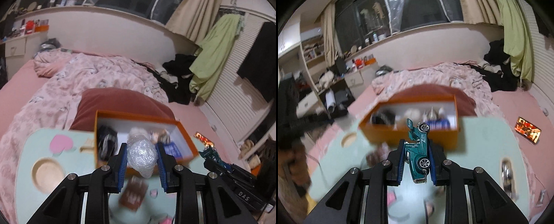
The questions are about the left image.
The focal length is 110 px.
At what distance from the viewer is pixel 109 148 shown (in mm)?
186

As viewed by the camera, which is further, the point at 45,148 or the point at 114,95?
the point at 114,95

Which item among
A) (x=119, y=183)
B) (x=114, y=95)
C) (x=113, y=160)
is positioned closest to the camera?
(x=119, y=183)

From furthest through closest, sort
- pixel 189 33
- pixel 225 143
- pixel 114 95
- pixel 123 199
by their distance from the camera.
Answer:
pixel 189 33 → pixel 225 143 → pixel 114 95 → pixel 123 199

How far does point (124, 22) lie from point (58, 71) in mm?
865

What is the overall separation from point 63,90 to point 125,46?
895 millimetres

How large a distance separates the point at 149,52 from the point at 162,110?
1067 mm

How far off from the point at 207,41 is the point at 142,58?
2.519 ft

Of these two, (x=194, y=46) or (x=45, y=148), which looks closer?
(x=45, y=148)

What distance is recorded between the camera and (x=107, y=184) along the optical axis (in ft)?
0.207

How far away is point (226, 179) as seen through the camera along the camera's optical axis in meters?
0.131

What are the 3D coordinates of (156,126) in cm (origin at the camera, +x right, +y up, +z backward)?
(4.9, -3.8, -30.5)

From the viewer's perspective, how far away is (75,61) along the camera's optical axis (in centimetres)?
58.7

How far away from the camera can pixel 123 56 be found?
108.2cm

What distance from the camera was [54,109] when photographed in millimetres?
372

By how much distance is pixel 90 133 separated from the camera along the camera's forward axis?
0.846 feet

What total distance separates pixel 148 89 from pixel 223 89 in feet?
2.540

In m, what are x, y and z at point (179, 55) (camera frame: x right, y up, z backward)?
(0.473, 0.652, -1.141)

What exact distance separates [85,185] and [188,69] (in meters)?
1.276

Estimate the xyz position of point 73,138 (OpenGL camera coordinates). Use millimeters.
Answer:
(-149, -60, -228)

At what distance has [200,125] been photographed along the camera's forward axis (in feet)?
2.652

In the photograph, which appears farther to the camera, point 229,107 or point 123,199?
point 229,107

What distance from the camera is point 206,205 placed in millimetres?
43
